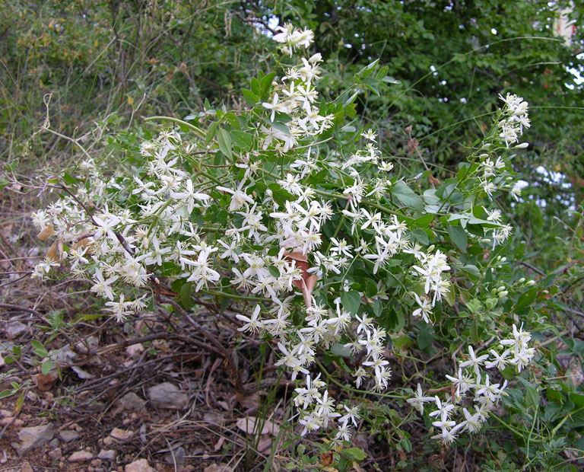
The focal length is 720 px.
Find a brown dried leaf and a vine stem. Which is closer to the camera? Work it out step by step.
Brown dried leaf: pixel (255, 424), depth ≈ 68.6 cm
Vine stem: pixel (179, 122), depth ≈ 58.5 cm
Depths: 58.5 < 68.6
Answer: vine stem
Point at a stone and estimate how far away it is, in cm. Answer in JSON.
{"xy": [167, 397], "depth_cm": 77.1}
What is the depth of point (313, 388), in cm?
60.3
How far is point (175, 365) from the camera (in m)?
0.817
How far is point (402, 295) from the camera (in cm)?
59.6
